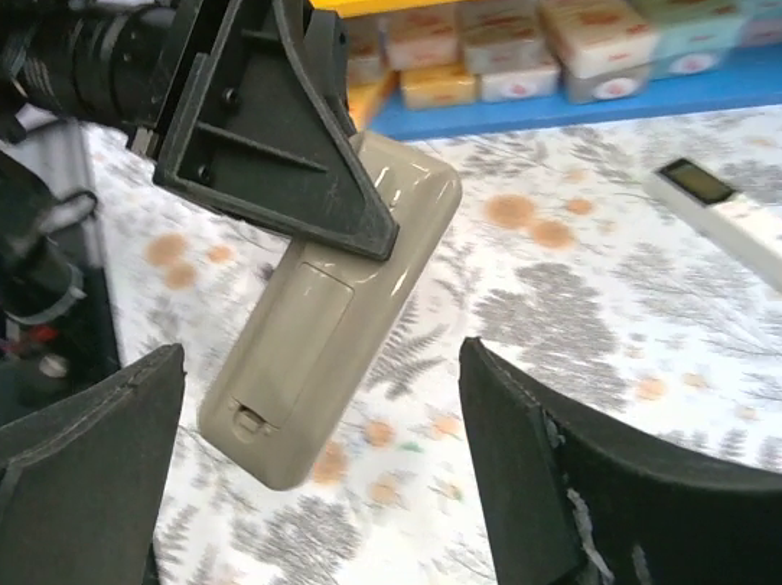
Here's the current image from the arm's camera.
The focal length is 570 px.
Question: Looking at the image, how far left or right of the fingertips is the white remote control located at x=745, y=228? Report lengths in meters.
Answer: right: 0.289

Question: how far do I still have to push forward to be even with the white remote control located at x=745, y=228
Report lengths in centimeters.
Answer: 19.8

